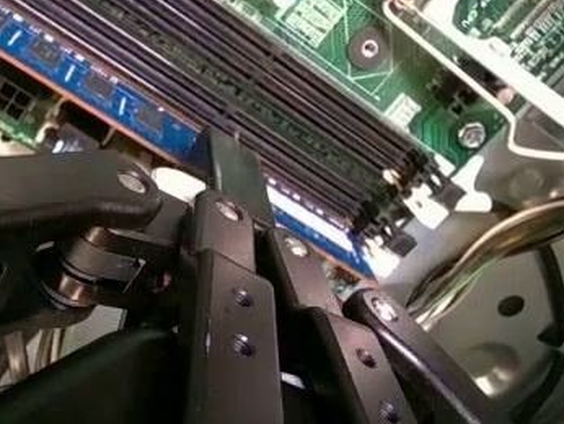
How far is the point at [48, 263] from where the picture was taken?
4.0 inches.
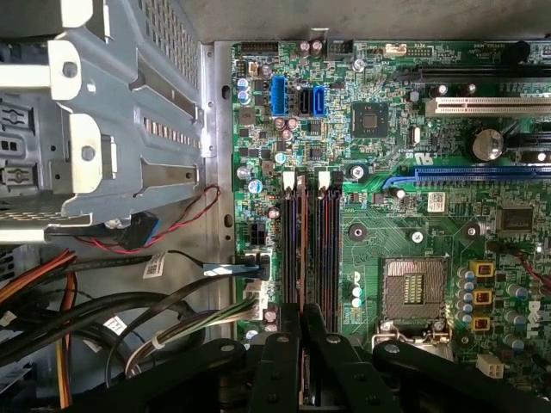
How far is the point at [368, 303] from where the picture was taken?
9.0 inches.
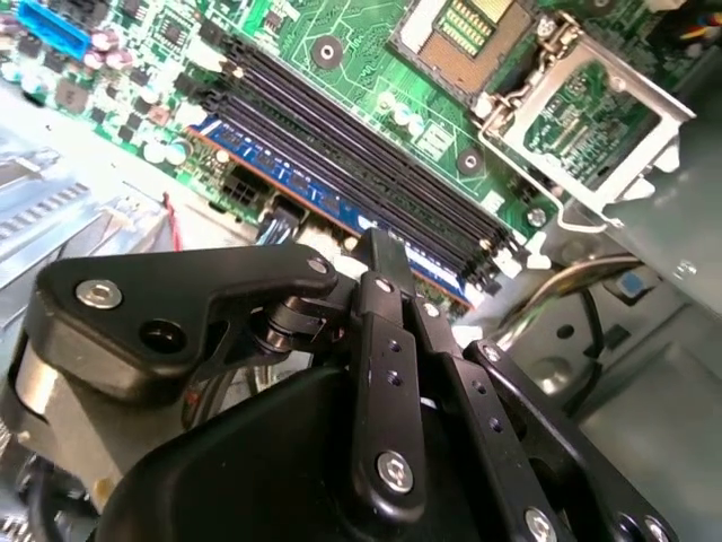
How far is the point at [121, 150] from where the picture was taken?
7.8 inches.
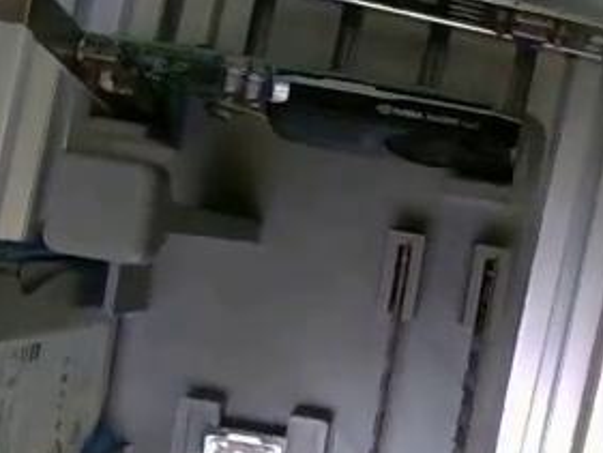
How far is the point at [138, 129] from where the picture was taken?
14.0 inches.
